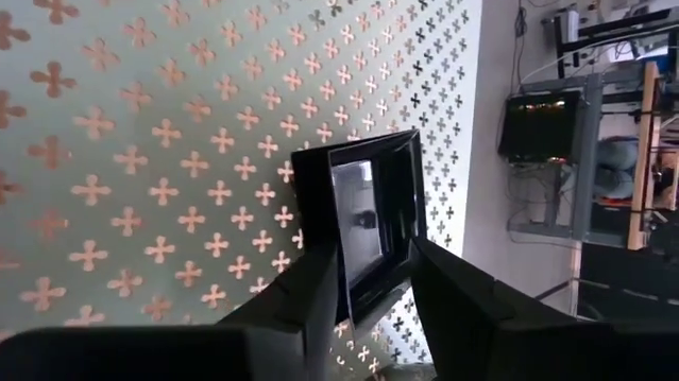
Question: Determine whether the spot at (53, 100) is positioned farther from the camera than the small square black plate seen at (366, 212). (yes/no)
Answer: No

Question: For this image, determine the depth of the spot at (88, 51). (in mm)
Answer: About 79 mm

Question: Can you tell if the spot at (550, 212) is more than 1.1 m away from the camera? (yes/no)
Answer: Yes

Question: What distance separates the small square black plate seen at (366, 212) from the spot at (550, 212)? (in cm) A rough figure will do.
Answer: About 281 cm

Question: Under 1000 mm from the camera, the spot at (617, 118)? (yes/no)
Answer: No

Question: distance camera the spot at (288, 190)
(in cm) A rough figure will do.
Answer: About 12 cm

